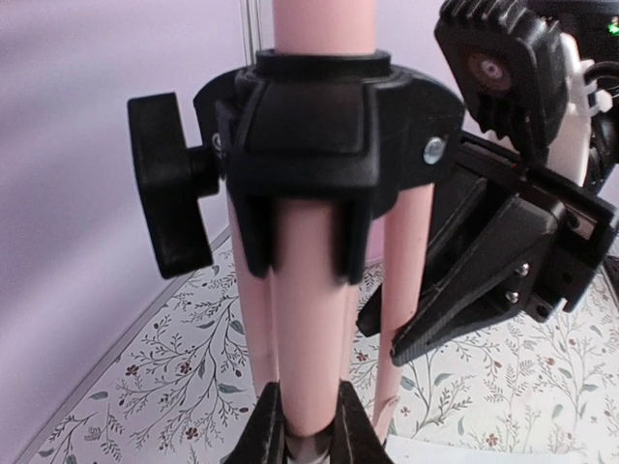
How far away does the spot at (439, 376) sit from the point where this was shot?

0.333 m

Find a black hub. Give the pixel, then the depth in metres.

(309, 116), 0.046 m

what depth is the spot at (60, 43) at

0.265 m

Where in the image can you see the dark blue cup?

This photo doesn't show any dark blue cup.

